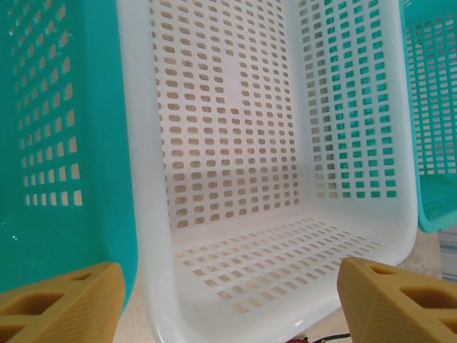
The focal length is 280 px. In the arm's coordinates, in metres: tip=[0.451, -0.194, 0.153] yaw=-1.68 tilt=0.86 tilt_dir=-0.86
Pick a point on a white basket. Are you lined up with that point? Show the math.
White basket: at (288, 161)
Where the gripper would land if lowered vertically: (115, 237)
Offset right in the picture: about 0.177 m
Offset up in the picture: about 0.071 m
Picture right, in the arm's axes = (cos(yaw), sin(yaw)) = (cos(-1.68), sin(-1.68)) = (-0.109, -0.994)
Picture up, in the arm's axes = (-sin(yaw), cos(yaw)) = (0.994, -0.109)
Move = offset right * picture right + offset up * picture up = 0.177 * (-0.109, -0.994) + 0.071 * (0.994, -0.109) = (0.051, -0.184) m
New position = tip + move = (0.451, -0.194) + (0.051, -0.184) = (0.502, -0.378) m
Distance to move = sqrt(0.051^2 + (-0.184)^2) = 0.191 m
Lined up (within 0.02 m)? 0.191 >= 0.02, so no
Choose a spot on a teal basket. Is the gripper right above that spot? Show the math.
Teal basket: at (67, 219)
Where the gripper would land if lowered vertically: (115, 237)
Offset right in the picture: about -0.041 m
Offset up in the picture: about 0.016 m
Picture right, in the arm's axes = (cos(yaw), sin(yaw)) = (cos(-1.68), sin(-1.68)) = (-0.109, -0.994)
Picture up, in the arm's axes = (-sin(yaw), cos(yaw)) = (0.994, -0.109)
Move = offset right * picture right + offset up * picture up = -0.041 * (-0.109, -0.994) + 0.016 * (0.994, -0.109) = (0.020, 0.039) m
New position = tip + move = (0.451, -0.194) + (0.020, 0.039) = (0.471, -0.155) m
Distance to move = sqrt(0.020^2 + 0.039^2) = 0.044 m
Lined up (within 0.02 m)? 0.044 >= 0.02, so no
